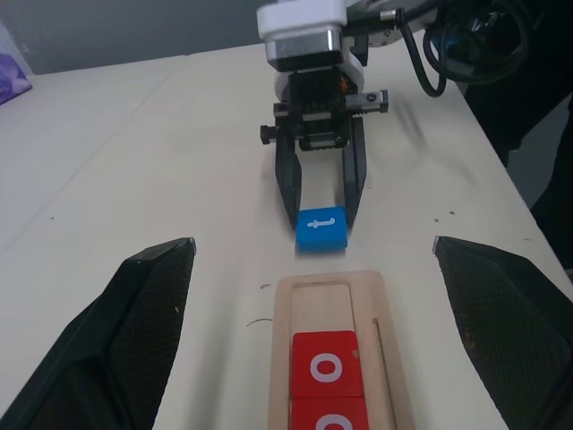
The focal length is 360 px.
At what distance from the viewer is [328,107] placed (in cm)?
22.4

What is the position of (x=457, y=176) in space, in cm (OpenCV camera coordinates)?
(13.4, -3.4, 27.7)

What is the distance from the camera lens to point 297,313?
200mm

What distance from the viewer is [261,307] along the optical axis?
208mm

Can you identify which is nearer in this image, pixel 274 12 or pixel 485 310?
pixel 485 310

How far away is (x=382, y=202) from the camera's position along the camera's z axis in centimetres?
26.8

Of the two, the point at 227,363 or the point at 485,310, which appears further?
the point at 227,363

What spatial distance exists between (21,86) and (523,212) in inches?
31.14

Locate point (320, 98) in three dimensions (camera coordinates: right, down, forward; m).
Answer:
(0.021, -0.076, 0.223)

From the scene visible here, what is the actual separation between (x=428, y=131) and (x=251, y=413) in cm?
27.9

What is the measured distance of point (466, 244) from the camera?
8.9 centimetres

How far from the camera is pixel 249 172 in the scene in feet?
1.04

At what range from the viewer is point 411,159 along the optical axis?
0.30 m

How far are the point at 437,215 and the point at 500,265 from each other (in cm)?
18.6

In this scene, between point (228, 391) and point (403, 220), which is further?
point (403, 220)

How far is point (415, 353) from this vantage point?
174 millimetres

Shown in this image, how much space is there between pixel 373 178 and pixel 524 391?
0.761ft

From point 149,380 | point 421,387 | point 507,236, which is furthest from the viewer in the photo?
point 507,236

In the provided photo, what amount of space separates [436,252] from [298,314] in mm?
112

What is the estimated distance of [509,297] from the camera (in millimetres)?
70

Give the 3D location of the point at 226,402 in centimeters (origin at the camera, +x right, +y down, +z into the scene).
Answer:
(-2.9, 8.9, 17.0)

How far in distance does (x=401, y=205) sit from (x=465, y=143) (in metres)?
0.10

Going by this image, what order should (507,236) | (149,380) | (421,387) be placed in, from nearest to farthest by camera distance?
(149,380) < (421,387) < (507,236)
